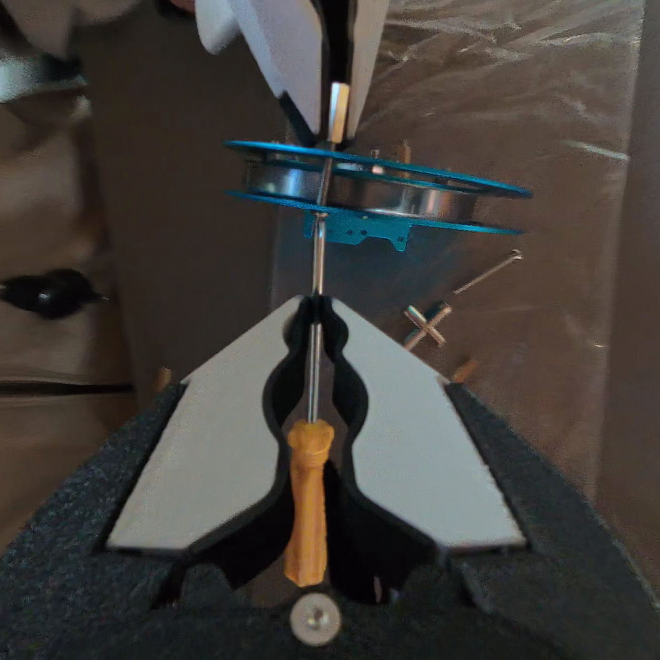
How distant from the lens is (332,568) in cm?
20.9

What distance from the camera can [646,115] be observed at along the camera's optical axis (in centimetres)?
22.1

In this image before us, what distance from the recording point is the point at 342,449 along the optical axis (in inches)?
9.12

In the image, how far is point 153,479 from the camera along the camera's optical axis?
72 mm

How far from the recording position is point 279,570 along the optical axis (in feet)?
0.78

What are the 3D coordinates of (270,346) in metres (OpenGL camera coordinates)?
(-0.015, -0.005, -0.106)

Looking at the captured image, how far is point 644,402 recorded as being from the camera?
21.4 centimetres

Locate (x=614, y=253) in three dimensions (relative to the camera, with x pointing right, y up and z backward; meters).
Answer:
(0.142, 0.036, -0.220)

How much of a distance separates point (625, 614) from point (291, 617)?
0.141 feet

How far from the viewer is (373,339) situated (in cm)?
11.0

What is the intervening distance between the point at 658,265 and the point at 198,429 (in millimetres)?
235

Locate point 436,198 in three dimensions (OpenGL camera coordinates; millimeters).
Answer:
(32, 39, -133)

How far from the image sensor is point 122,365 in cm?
26.2

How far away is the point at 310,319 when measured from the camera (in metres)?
0.14
